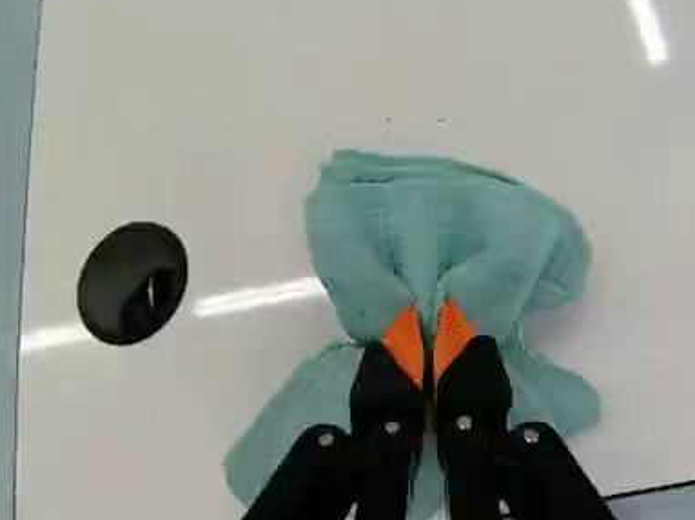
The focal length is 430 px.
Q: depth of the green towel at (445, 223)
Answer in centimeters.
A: 19.4
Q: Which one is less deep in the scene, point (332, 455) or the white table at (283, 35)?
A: point (332, 455)
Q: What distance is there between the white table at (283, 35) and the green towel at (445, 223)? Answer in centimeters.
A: 22.5
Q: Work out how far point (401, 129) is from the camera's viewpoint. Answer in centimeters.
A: 28.5
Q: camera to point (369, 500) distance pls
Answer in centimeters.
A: 10.8
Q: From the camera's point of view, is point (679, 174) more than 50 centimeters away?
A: no
